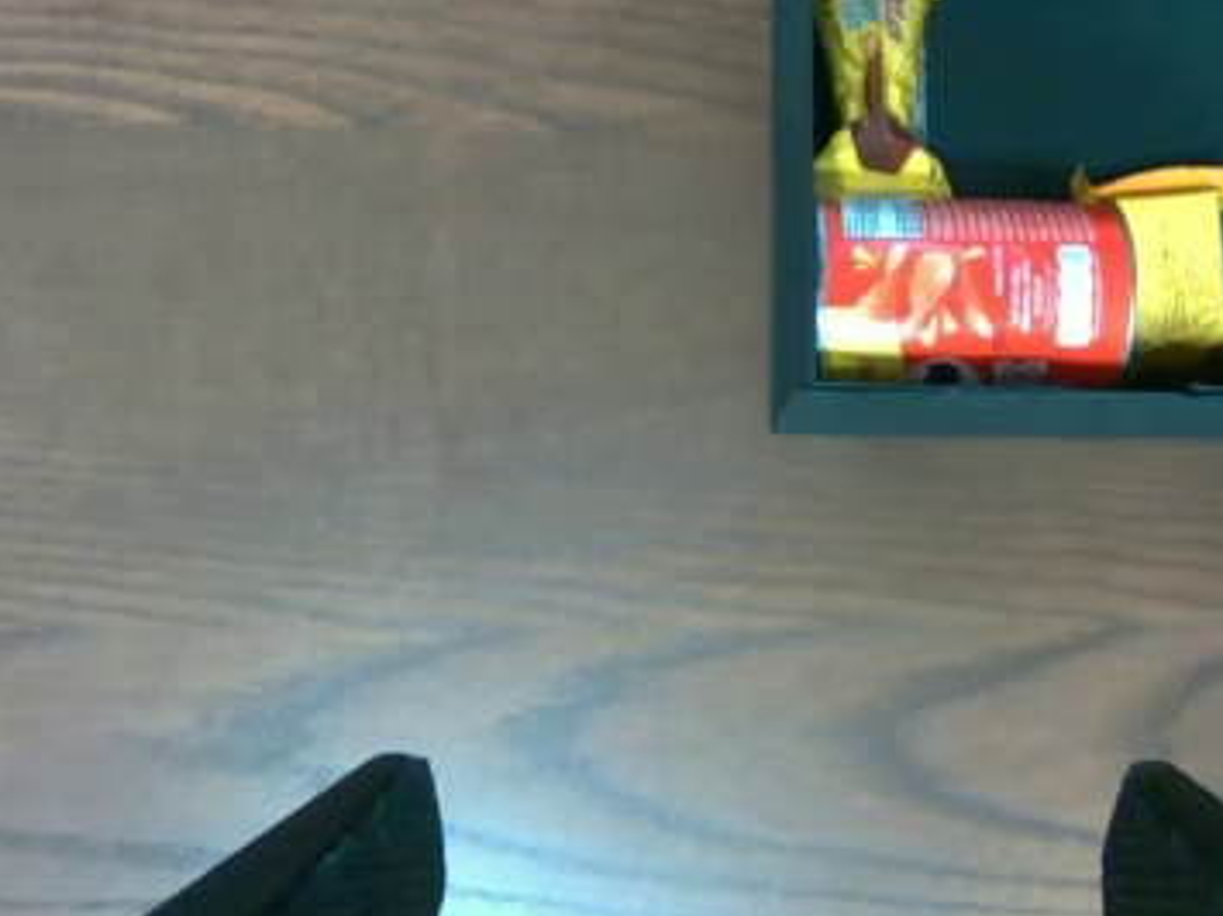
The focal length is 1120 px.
Tell me how wide the red can at (976, 287) is.
a. 57 mm b. 36 mm c. 22 mm d. 91 mm
a.

Quick one: depth of the red can at (976, 287)?
a. 217 mm b. 542 mm c. 343 mm
c.

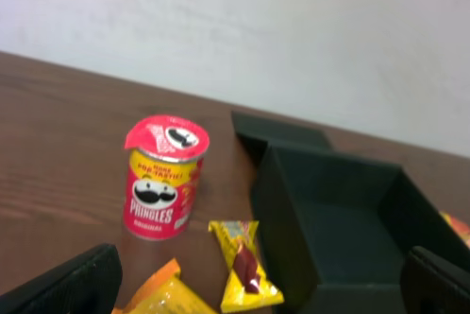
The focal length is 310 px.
Tell me how wide the can at (167, 142) is.
a. 60 mm b. 43 mm
a.

Quick one: depth of the yellow packet at (251, 293)?
a. 256 mm b. 473 mm
a.

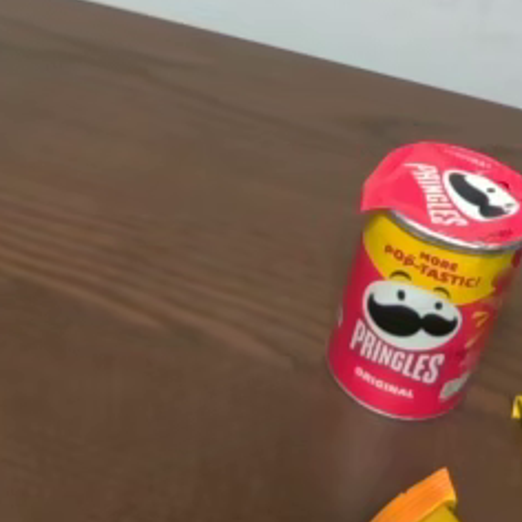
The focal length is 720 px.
Quick one: depth of the can at (450, 209)?
a. 274 mm b. 132 mm c. 63 mm d. 571 mm
a.

